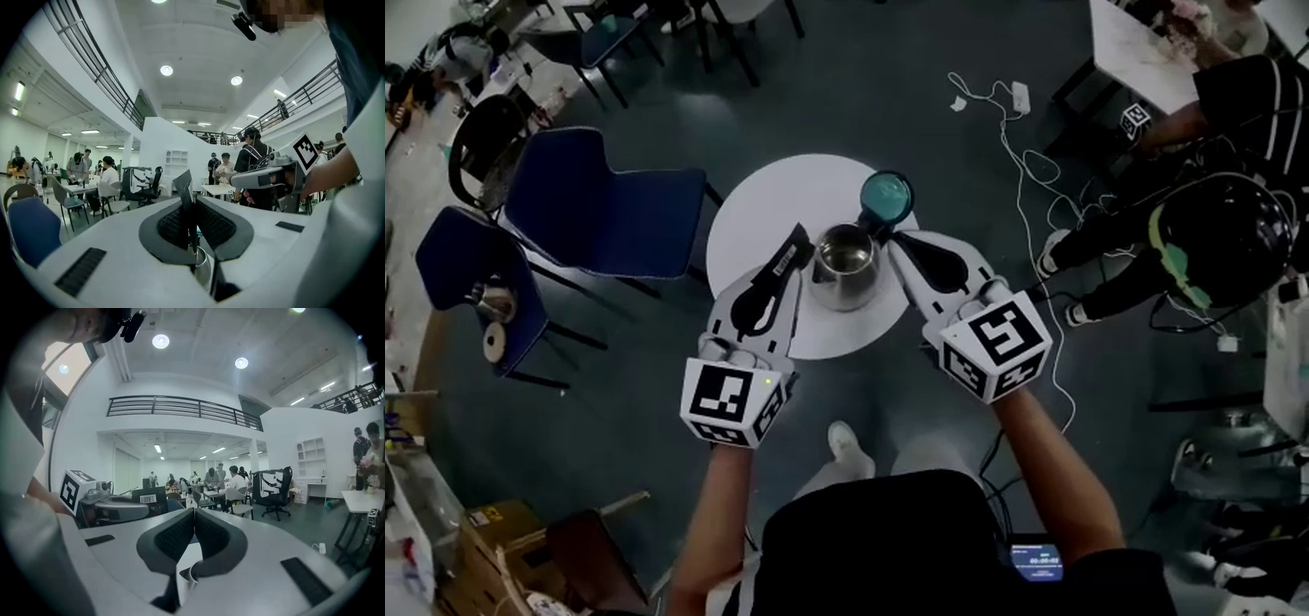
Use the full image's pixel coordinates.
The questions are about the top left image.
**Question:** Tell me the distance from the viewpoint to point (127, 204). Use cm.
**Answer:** roughly 131.6 cm

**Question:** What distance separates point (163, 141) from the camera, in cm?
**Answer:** roughly 462.2 cm

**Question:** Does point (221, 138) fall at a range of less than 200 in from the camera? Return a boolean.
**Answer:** false

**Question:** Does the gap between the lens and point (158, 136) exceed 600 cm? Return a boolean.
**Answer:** false

